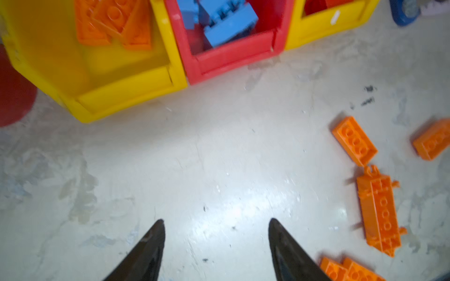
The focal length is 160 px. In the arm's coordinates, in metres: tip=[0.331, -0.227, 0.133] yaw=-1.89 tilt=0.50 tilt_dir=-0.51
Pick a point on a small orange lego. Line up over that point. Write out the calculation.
Small orange lego: pixel (375, 185)
Where the gripper would land: (205, 178)
Offset right in the picture ≈ 0.236 m
Offset up in the picture ≈ -0.014 m
Picture right, in the arm's axes = (cos(yaw), sin(yaw)) = (cos(-1.89), sin(-1.89)) = (-0.314, -0.949)
Picture up, in the arm's axes = (-sin(yaw), cos(yaw)) = (0.949, -0.314)
Move = offset right × picture right + offset up × picture up = 0.236 × (-0.314, -0.949) + (-0.014) × (0.949, -0.314) = (-0.087, -0.220) m
Goal = tip + move = (0.331, -0.227) + (-0.087, -0.220) = (0.244, -0.447) m
Distance to move = √((-0.087)² + (-0.220)²) = 0.237 m
Lined up already (within 0.02 m)? 0.237 ≥ 0.02, so no
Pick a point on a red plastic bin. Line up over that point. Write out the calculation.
Red plastic bin: pixel (205, 63)
Where the gripper would land: (205, 178)
Offset right in the picture ≈ -0.002 m
Offset up in the picture ≈ 0.124 m
Picture right, in the arm's axes = (cos(yaw), sin(yaw)) = (cos(-1.89), sin(-1.89)) = (-0.314, -0.949)
Picture up, in the arm's axes = (-sin(yaw), cos(yaw)) = (0.949, -0.314)
Move = offset right × picture right + offset up × picture up = -0.002 × (-0.314, -0.949) + 0.124 × (0.949, -0.314) = (0.118, -0.037) m
Goal = tip + move = (0.331, -0.227) + (0.118, -0.037) = (0.449, -0.264) m
Distance to move = √(0.118² + (-0.037)²) = 0.124 m
Lined up already (within 0.02 m)? 0.124 ≥ 0.02, so no
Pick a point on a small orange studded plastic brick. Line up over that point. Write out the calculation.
Small orange studded plastic brick: pixel (349, 134)
Where the gripper would land: (205, 178)
Offset right in the picture ≈ 0.204 m
Offset up in the picture ≈ 0.054 m
Picture right, in the arm's axes = (cos(yaw), sin(yaw)) = (cos(-1.89), sin(-1.89)) = (-0.314, -0.949)
Picture up, in the arm's axes = (-sin(yaw), cos(yaw)) = (0.949, -0.314)
Move = offset right × picture right + offset up × picture up = 0.204 × (-0.314, -0.949) + 0.054 × (0.949, -0.314) = (-0.013, -0.211) m
Goal = tip + move = (0.331, -0.227) + (-0.013, -0.211) = (0.318, -0.438) m
Distance to move = √((-0.013)² + (-0.211)²) = 0.211 m
Lined up already (within 0.02 m)? 0.211 ≥ 0.02, so no
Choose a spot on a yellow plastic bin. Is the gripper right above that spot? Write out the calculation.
Yellow plastic bin: pixel (97, 80)
Where the gripper would land: (205, 178)
Offset right in the picture ≈ -0.132 m
Offset up in the picture ≈ 0.116 m
Picture right, in the arm's axes = (cos(yaw), sin(yaw)) = (cos(-1.89), sin(-1.89)) = (-0.314, -0.949)
Picture up, in the arm's axes = (-sin(yaw), cos(yaw)) = (0.949, -0.314)
Move = offset right × picture right + offset up × picture up = -0.132 × (-0.314, -0.949) + 0.116 × (0.949, -0.314) = (0.152, 0.089) m
Goal = tip + move = (0.331, -0.227) + (0.152, 0.089) = (0.483, -0.138) m
Distance to move = √(0.152² + 0.089²) = 0.176 m
Lined up (within 0.02 m)? 0.176 ≥ 0.02, so no
